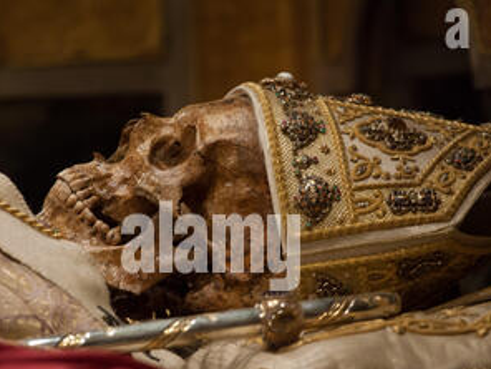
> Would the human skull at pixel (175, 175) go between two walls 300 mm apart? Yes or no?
yes
